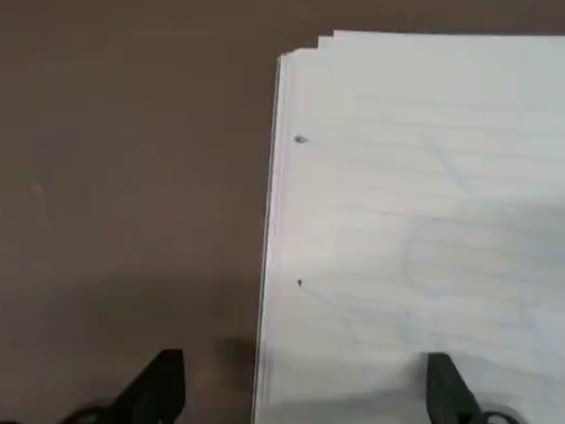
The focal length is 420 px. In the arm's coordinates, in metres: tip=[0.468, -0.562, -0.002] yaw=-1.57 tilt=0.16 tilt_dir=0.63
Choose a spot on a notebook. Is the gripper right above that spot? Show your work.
Notebook: pixel (467, 229)
Where the gripper would land: (307, 358)
Offset right in the picture: about 0.058 m
Offset up in the picture: about 0.049 m
Picture right, in the arm's axes = (cos(yaw), sin(yaw)) = (cos(-1.57), sin(-1.57)) = (0.001, -1.000)
Picture up, in the arm's axes = (-sin(yaw), cos(yaw)) = (1.000, 0.001)
Move = offset right * picture right + offset up * picture up = 0.058 * (0.001, -1.000) + 0.049 * (1.000, 0.001) = (0.049, -0.058) m
Goal = tip + move = (0.468, -0.562) + (0.049, -0.058) = (0.517, -0.620) m
Distance to move = sqrt(0.049^2 + (-0.058)^2) = 0.076 m
Lined up (within 0.02 m)? 0.076 >= 0.02, so no
